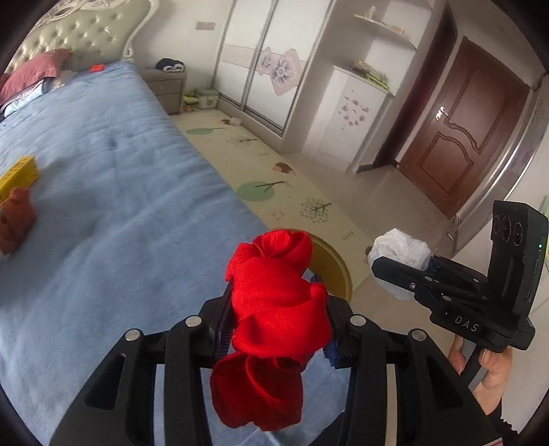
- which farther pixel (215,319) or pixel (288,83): Pixel (288,83).
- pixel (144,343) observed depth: 61 mm.
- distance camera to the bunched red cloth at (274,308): 77 mm.
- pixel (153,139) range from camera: 277 mm.
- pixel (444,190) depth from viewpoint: 1802 mm.
